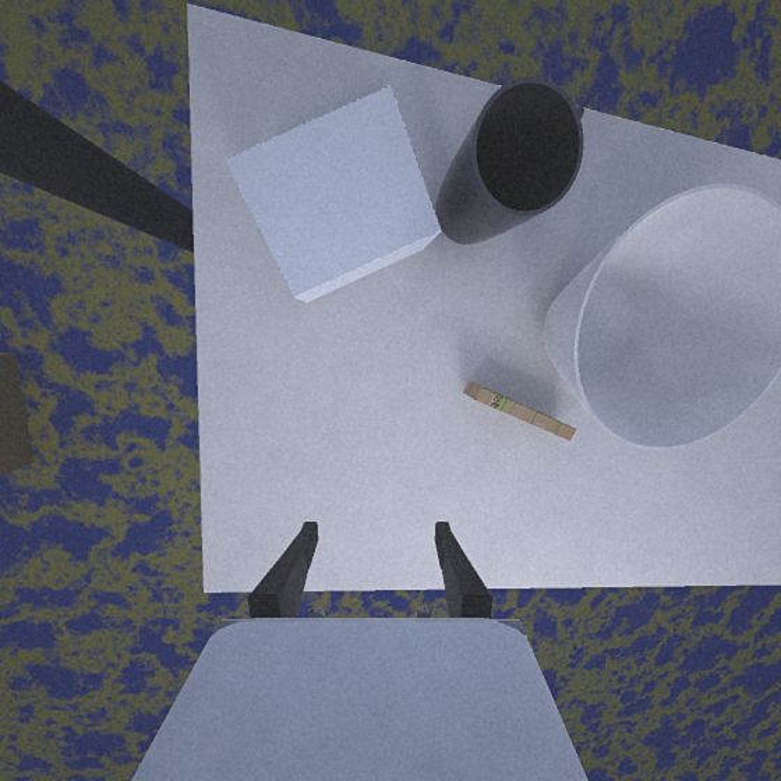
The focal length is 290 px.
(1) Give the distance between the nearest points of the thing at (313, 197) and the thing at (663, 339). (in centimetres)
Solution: 10.9 cm.
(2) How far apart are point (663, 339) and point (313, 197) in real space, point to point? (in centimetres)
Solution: 35.0 cm.
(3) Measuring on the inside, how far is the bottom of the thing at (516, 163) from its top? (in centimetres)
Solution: 9.2 cm.
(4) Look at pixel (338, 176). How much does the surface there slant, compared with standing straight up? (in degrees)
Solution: 90 deg.
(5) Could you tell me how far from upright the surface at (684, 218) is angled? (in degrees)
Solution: 23 deg.
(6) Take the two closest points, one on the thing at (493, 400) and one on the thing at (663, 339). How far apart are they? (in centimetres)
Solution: 3.4 cm.
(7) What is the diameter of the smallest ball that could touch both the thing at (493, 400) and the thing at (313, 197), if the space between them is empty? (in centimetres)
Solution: 13.8 cm.
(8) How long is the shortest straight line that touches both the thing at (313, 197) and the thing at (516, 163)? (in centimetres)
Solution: 1.7 cm.
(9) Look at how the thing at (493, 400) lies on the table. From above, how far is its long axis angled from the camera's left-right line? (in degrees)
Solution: 24 deg.
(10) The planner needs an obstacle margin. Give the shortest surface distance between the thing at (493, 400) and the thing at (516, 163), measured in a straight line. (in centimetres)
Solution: 12.9 cm.
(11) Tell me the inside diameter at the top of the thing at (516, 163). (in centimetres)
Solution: 6.7 cm.
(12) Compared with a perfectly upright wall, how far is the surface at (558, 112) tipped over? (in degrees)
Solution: 0 deg.
